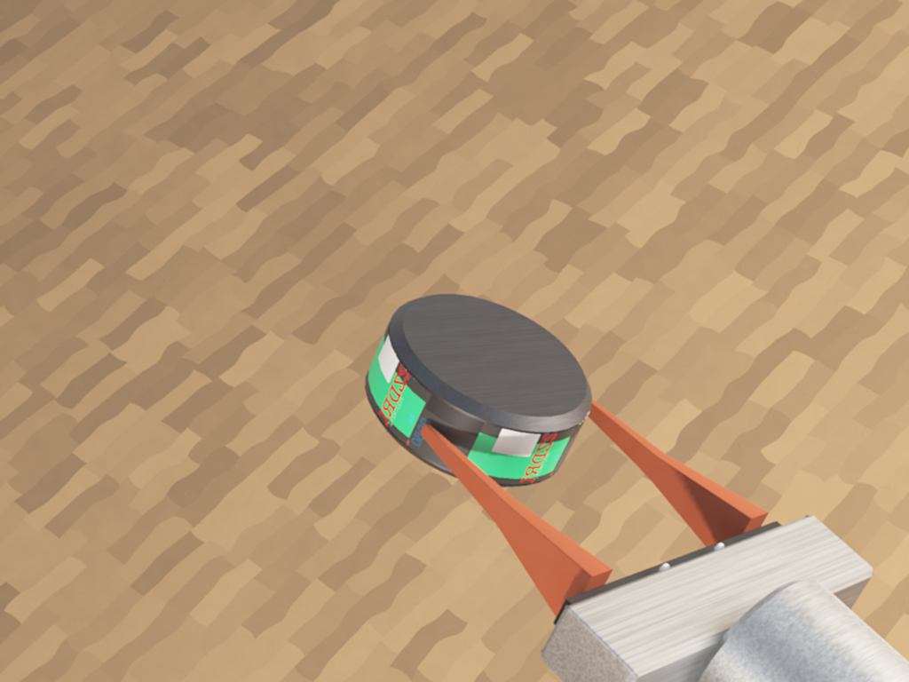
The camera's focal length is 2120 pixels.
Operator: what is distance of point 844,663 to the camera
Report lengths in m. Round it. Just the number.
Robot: 0.7
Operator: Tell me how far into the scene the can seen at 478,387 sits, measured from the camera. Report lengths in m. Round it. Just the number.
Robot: 0.8
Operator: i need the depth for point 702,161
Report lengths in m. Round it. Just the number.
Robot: 2.6
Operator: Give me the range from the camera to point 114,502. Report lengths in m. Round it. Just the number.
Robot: 2.4
